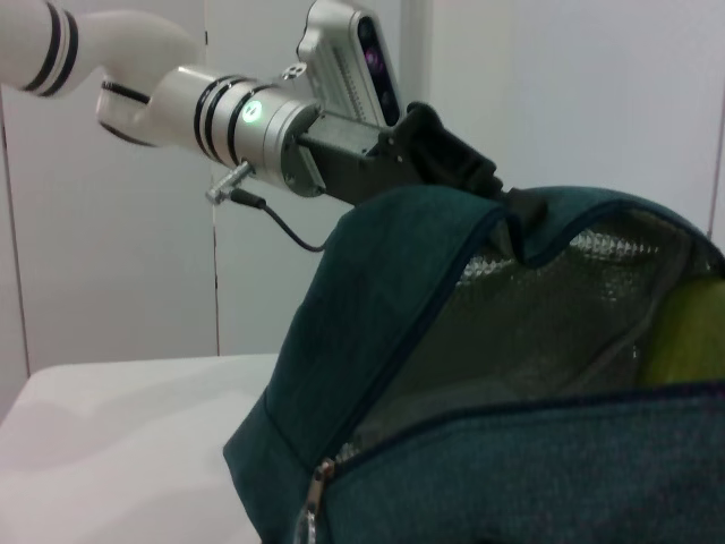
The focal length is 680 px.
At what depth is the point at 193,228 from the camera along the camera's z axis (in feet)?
4.81

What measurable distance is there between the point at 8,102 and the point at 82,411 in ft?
3.26

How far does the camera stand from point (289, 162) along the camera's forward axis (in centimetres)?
38.6

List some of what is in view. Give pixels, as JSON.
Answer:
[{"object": "bag", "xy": [432, 340]}]

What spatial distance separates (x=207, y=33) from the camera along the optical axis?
1305 millimetres

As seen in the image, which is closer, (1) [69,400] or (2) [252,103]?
(2) [252,103]

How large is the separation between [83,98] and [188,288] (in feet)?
1.44

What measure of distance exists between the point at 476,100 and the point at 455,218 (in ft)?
2.56

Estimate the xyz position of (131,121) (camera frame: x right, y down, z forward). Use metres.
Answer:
(-0.168, -0.108, 0.489)

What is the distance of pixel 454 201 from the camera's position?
25.8cm

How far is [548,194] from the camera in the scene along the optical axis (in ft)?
1.03

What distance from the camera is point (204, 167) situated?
4.676 feet

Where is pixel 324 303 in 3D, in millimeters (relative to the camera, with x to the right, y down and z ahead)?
(-17, 11, 261)

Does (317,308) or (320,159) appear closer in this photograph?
(317,308)

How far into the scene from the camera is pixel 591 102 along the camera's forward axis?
71.5cm

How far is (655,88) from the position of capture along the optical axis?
62.3cm

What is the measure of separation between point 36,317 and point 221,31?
0.71 m

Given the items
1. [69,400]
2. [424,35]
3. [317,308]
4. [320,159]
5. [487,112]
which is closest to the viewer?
[317,308]
